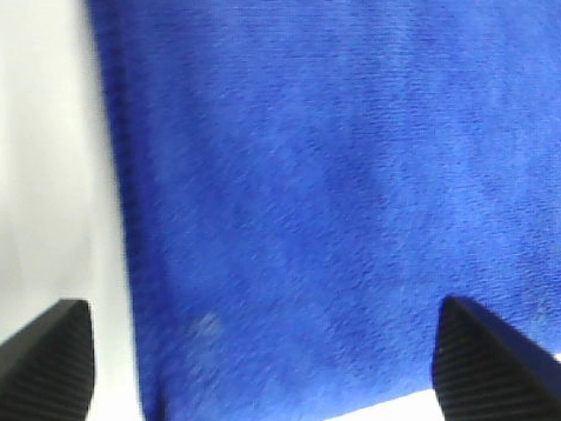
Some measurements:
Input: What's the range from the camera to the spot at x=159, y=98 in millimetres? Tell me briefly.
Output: It's 143 mm away.
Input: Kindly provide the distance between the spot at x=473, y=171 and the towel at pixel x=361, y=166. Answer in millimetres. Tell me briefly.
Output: Straight line: 40 mm.
